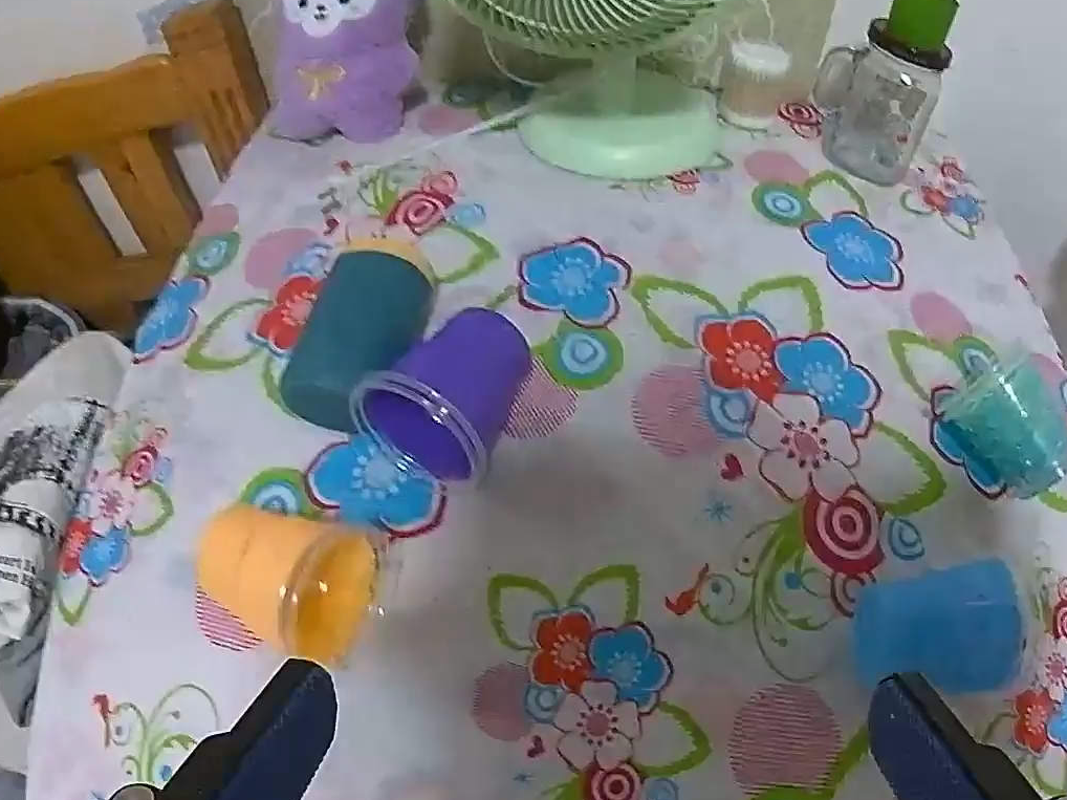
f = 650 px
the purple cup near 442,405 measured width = 6.3 centimetres
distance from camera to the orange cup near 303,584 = 25.0 centimetres
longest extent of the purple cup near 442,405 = 9.0 centimetres
